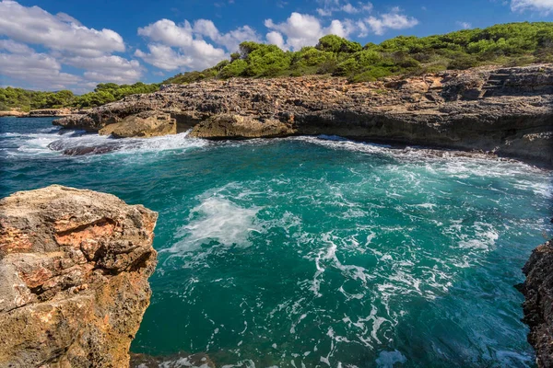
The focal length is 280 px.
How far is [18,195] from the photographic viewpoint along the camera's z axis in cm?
440

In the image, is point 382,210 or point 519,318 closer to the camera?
point 519,318

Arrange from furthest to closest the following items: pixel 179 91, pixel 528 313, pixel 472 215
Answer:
1. pixel 179 91
2. pixel 472 215
3. pixel 528 313

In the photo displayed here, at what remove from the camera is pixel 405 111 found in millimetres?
22312

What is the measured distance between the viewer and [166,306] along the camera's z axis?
687 cm

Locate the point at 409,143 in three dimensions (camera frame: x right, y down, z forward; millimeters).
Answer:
(10893, -3279, 22547)

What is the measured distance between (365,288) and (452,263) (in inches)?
119

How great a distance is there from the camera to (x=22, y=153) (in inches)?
930

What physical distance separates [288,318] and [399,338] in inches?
95.7

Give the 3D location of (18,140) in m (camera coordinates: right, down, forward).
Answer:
(-28.91, -4.91, 30.94)

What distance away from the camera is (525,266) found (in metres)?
6.93

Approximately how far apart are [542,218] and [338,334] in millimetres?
10208

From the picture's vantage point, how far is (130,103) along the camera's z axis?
3212 cm

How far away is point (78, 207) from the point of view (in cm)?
417

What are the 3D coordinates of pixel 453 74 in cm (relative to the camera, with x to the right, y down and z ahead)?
(1635, -1007, 2541)

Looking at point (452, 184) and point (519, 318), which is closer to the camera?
point (519, 318)

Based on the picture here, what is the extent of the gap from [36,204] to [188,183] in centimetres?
1151

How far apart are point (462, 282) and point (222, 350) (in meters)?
6.45

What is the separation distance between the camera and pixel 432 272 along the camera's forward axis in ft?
25.8

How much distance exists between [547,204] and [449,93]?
14.4 m

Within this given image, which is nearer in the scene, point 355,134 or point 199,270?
point 199,270

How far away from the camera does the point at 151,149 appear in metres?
23.9

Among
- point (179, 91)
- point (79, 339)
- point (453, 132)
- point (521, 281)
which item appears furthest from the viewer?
point (179, 91)
